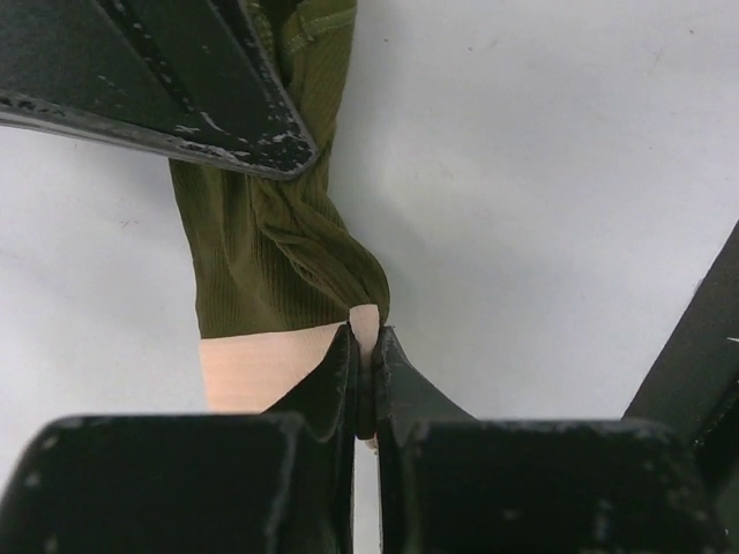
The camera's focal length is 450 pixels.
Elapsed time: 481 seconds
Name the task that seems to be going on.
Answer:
Handling or folding a garment
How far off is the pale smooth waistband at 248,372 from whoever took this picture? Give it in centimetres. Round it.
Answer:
21 cm
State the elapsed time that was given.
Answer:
The elapsed time is 481 seconds.
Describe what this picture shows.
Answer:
A dark gripper pinches the pale edge of a ribbed olive-green fabric item on a white surface, with another dark piece of equipment over the fabric at the upper left.
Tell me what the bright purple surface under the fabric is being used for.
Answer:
The surface is white, not purple; the fabric lies on it.
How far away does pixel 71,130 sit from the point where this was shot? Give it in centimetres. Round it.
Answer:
9 cm
